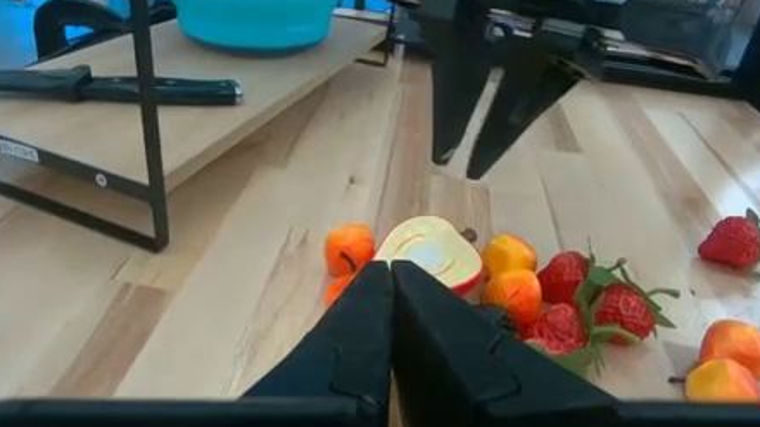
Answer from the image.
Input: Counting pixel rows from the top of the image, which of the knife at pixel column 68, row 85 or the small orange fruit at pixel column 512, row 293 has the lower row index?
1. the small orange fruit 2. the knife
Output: 2
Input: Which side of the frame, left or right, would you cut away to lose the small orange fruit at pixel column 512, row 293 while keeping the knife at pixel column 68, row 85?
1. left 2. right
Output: 2
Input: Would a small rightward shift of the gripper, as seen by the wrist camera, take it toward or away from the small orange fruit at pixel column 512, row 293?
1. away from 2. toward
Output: 2
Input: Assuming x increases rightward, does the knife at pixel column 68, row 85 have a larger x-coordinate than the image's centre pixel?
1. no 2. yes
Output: 1
